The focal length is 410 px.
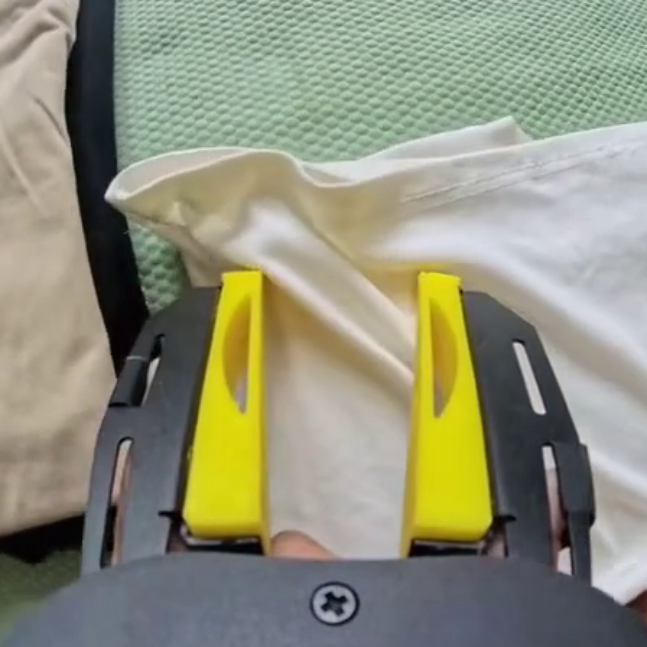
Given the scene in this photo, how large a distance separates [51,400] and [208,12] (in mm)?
266

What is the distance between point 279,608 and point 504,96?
273 mm

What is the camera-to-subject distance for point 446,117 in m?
0.213

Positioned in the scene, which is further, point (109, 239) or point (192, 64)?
point (192, 64)

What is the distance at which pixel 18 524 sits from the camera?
0.142 meters

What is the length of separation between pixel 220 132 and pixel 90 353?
144 mm

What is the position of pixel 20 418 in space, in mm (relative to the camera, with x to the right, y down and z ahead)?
(-126, 41, 140)

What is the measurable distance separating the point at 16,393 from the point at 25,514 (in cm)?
5.5

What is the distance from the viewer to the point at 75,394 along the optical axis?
143 millimetres

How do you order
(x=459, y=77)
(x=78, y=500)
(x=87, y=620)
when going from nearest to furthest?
1. (x=87, y=620)
2. (x=78, y=500)
3. (x=459, y=77)

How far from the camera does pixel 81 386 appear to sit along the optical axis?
14.5cm

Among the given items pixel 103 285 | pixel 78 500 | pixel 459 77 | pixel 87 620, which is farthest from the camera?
pixel 459 77

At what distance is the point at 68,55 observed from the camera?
0.180 m

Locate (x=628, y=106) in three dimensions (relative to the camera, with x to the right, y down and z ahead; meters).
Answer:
(0.214, -0.150, 0.208)

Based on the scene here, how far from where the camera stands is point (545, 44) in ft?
0.707

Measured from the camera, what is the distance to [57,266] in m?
0.153

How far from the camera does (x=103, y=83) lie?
0.650 ft

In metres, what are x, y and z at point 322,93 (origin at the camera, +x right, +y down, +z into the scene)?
(-0.002, -0.137, 0.218)

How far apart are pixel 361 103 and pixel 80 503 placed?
0.250 metres

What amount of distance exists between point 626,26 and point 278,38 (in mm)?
286

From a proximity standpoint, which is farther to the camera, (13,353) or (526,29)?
(526,29)

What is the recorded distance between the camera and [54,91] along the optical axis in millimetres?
163

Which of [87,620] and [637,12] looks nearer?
[87,620]
